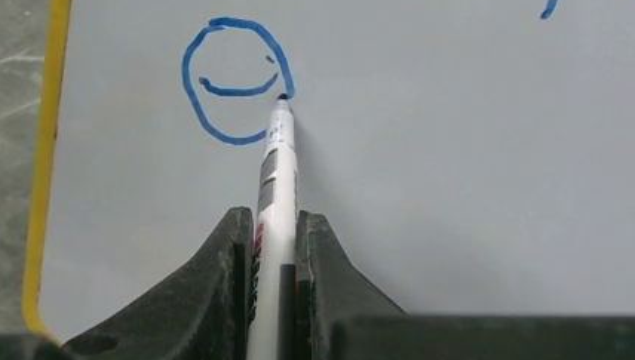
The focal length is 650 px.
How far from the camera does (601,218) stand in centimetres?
22.6

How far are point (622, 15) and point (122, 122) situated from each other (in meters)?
0.162

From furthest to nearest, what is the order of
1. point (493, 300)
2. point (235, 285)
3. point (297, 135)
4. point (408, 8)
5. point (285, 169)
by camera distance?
1. point (493, 300)
2. point (297, 135)
3. point (408, 8)
4. point (285, 169)
5. point (235, 285)

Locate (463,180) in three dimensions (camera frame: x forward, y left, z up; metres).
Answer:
(0.221, -0.050, 0.000)

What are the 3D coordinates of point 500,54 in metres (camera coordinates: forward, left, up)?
(0.200, -0.057, 0.040)

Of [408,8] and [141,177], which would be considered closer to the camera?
[408,8]

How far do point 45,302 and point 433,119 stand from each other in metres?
0.163

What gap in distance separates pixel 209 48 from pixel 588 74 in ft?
0.393

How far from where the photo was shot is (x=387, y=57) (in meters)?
0.202

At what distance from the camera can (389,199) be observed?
0.225 meters

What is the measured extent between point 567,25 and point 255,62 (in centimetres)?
9.7

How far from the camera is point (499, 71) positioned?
203 millimetres

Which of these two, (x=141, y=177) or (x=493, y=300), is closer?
(x=141, y=177)

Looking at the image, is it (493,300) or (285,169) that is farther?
(493,300)

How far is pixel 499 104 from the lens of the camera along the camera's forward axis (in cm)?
20.8

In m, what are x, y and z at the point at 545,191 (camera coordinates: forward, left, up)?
(0.222, -0.078, -0.004)

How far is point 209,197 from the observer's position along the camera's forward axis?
22.7cm

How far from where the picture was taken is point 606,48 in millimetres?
198

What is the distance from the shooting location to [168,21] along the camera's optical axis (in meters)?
0.198

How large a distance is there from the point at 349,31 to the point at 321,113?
29 millimetres

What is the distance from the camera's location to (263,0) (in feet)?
0.639

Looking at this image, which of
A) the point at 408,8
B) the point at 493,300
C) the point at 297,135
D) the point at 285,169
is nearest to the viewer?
the point at 285,169
